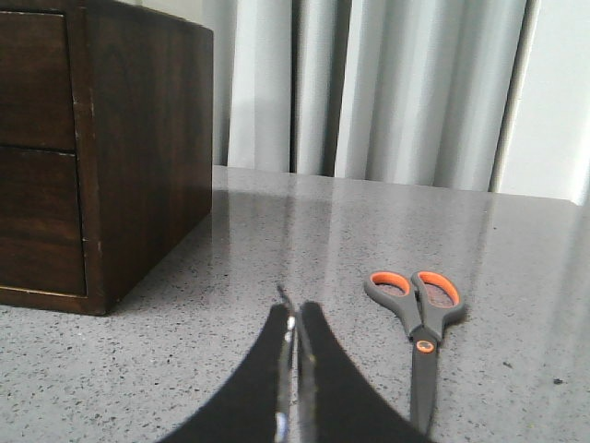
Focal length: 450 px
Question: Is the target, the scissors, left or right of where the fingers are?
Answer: Right.

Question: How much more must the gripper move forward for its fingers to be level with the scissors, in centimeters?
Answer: 17.6 centimeters.

